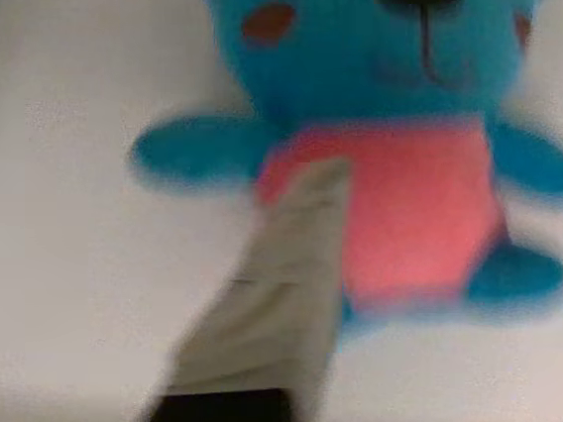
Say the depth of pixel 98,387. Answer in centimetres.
Somewhere near 26.9 centimetres.
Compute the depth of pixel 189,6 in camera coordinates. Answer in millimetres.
Pixel 189,6 sits about 283 millimetres away.
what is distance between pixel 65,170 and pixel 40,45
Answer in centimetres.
5.2 centimetres
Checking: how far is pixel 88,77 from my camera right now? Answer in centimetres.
Looks like 28.0 centimetres.
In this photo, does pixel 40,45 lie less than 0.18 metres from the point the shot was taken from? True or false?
false
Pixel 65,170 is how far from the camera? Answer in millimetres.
276 millimetres.
